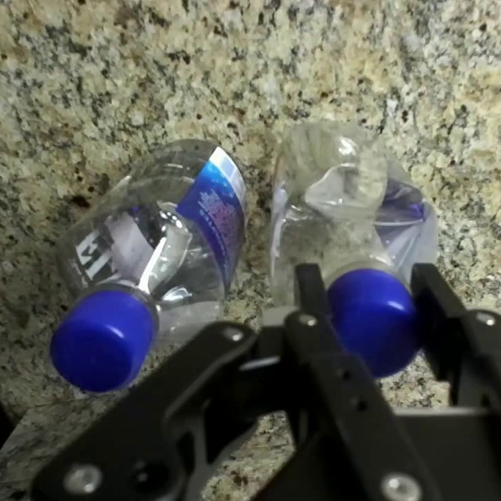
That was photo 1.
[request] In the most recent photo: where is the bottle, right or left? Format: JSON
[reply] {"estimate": "left"}
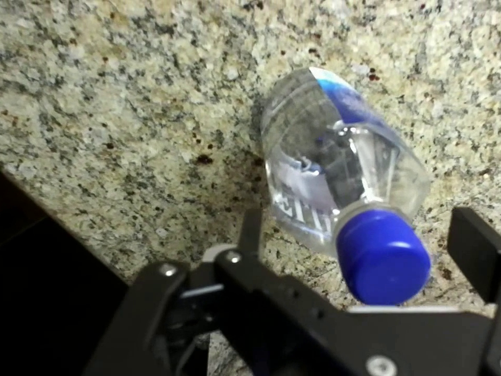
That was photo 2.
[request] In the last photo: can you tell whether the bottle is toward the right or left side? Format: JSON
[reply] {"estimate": "right"}
